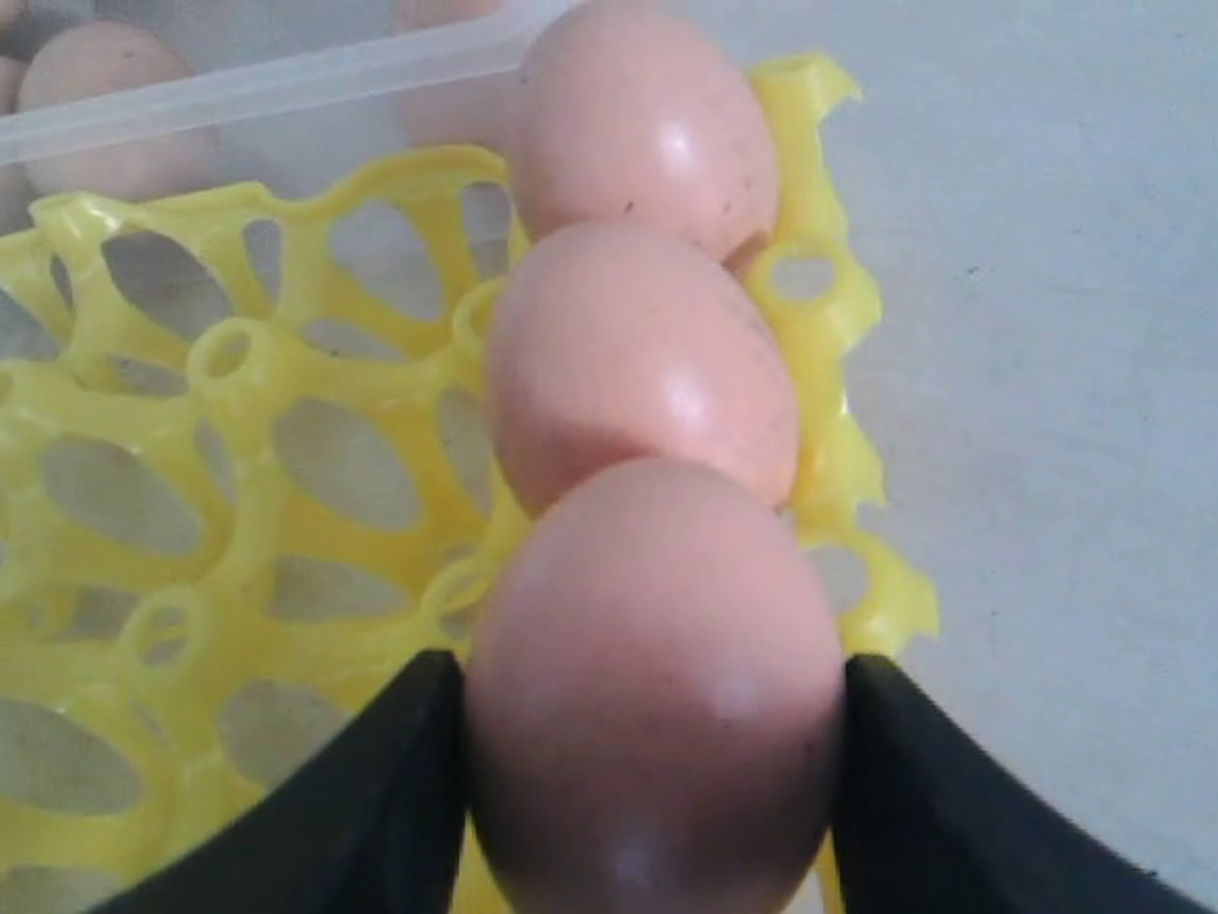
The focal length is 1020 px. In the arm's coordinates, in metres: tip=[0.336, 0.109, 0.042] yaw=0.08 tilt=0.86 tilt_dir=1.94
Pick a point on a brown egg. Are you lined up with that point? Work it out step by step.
Brown egg: pixel (652, 685)
Where the gripper would land if lowered vertically: (653, 725)
Error right in the image ≈ 0.009 m
Error up in the image ≈ -0.003 m
Image right, in the arm's axes = (cos(yaw), sin(yaw)) = (cos(0.08), sin(0.08)) = (0.997, 0.080)
Image up, in the arm's axes = (-sin(yaw), cos(yaw)) = (-0.080, 0.997)
Move = error right × image right + error up × image up = 0.009 × (0.997, 0.080) + (-0.003) × (-0.080, 0.997) = (0.009, -0.002) m
Goal = tip + move = (0.336, 0.109) + (0.009, -0.002) = (0.345, 0.107) m
Distance to move = √(0.009² + (-0.002)²) = 0.009 m
Lined up (within 0.02 m)? 0.009 < 0.02, so yes
